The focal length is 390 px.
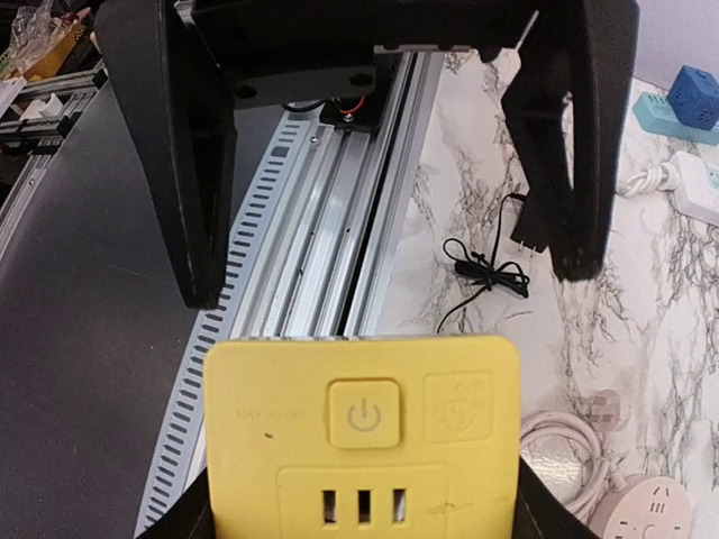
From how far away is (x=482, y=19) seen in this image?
0.095 meters

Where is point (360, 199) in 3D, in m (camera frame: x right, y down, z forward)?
(0.009, -0.066, 0.377)

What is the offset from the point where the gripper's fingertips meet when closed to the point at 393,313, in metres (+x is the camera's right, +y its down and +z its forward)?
(0.036, -0.012, 0.235)

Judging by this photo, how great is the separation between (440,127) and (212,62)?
346 millimetres

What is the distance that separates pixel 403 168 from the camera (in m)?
0.387

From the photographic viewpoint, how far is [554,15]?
8.1 cm

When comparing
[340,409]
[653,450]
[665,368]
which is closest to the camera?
[340,409]

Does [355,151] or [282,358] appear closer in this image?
[282,358]

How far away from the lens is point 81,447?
0.297m

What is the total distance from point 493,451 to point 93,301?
0.429 m

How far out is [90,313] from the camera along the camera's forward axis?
0.355 m

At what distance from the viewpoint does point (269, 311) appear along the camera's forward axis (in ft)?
1.112

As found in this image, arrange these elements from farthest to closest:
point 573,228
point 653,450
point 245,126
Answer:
1. point 245,126
2. point 653,450
3. point 573,228

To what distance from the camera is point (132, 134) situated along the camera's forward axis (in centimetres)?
7.2

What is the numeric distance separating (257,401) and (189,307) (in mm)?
32

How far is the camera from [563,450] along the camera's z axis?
0.871ft

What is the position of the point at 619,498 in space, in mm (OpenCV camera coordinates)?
(216, 186, 221)

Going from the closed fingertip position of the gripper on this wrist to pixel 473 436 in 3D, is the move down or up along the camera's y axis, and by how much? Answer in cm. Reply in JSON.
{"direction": "up", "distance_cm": 2.2}

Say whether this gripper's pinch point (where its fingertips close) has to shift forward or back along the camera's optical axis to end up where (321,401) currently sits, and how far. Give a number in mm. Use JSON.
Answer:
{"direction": "back", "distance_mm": 30}

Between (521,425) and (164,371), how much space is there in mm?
318

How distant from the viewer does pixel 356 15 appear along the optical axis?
95 mm

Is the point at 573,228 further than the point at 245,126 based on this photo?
No

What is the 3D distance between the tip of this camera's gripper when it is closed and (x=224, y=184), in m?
0.086

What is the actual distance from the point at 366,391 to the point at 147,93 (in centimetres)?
7.5

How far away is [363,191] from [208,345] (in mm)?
209

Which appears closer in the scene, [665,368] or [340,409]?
[340,409]

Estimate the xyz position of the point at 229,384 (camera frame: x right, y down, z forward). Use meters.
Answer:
(-0.021, 0.021, 0.064)
